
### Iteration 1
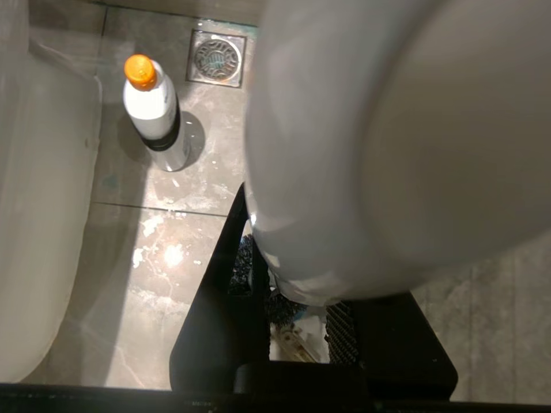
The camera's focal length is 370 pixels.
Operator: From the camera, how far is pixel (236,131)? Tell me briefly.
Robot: 26.2 inches or so.

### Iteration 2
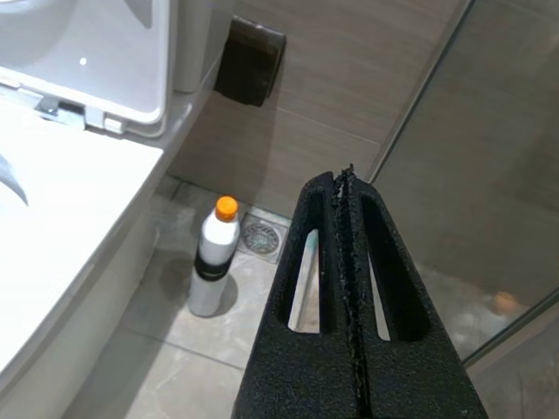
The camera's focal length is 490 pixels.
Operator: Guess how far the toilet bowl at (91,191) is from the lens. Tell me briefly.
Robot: Around 20.0 inches.
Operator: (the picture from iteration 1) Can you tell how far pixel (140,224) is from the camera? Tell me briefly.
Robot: 24.1 inches from the camera.
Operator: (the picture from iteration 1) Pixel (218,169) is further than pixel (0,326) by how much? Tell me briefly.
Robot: by 9.6 inches

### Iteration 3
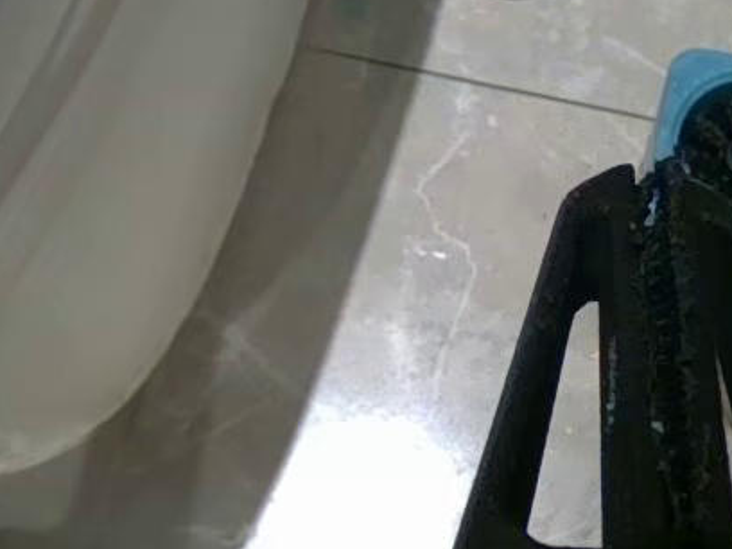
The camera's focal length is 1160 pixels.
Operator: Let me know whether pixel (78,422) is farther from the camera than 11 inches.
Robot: yes
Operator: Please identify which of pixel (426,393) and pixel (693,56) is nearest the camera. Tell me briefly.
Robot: Pixel (693,56) is nearer.
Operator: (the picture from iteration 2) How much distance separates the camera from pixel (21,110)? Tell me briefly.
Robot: Close to 21.6 inches.
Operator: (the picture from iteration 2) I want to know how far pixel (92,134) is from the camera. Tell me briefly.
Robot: It's 21.8 inches away.
